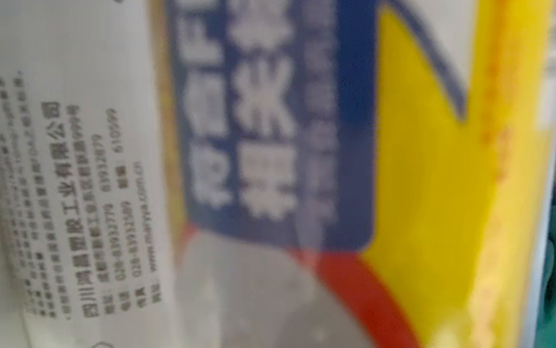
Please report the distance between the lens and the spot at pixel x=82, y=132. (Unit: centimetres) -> 10.1
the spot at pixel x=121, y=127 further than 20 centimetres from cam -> nope
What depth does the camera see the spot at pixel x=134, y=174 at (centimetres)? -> 10.8
